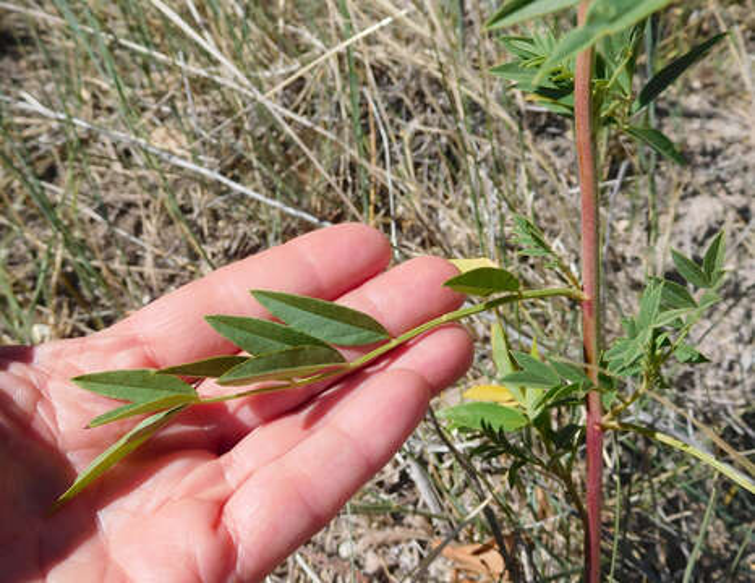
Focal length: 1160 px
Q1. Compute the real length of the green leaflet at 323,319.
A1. approx. 3.7 centimetres

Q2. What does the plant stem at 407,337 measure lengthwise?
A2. approx. 9.9 centimetres

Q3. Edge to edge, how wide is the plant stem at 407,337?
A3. approx. 0.2 centimetres

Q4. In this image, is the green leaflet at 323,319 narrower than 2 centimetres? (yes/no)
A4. yes

